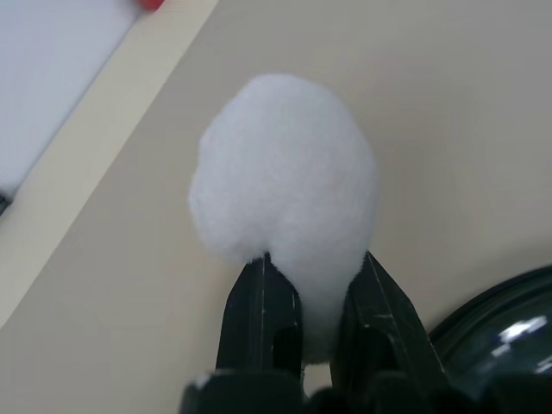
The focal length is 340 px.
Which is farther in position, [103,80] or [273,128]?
[103,80]

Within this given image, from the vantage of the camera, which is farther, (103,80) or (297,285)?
(103,80)

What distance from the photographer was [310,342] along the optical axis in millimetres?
68

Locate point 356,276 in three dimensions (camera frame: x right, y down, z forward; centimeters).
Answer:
(1.6, 1.3, 6.7)

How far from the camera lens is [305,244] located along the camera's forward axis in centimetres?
6.4

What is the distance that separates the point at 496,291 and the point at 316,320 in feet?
0.323

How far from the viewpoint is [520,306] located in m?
0.122

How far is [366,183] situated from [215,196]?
0.101ft

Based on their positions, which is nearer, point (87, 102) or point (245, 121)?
point (245, 121)

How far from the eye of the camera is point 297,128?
0.225 ft

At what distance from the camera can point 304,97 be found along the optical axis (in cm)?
7.2

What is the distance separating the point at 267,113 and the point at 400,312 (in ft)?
0.155

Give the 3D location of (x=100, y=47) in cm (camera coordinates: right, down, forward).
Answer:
(-28.1, -26.0, 54.3)

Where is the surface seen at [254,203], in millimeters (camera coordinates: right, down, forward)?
(-4, -1, 69)

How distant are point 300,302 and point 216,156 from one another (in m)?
0.035

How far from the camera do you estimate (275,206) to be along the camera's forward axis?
0.067m

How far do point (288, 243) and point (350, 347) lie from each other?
0.073ft

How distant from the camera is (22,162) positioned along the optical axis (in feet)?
1.671

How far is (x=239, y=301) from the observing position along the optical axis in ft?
0.208

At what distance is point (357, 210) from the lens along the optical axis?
65 millimetres
